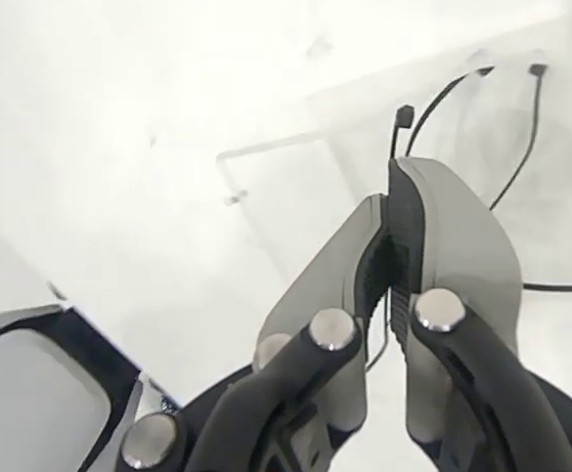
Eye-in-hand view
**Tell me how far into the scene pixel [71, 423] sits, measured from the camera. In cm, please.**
roughly 52.9 cm

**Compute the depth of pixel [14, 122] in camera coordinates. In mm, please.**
roughly 262 mm

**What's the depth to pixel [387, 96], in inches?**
roughly 5.4 in

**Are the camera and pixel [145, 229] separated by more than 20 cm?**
yes

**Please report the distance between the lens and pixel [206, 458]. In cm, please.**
roughly 7.1 cm

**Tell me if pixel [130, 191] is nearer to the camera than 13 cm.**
no

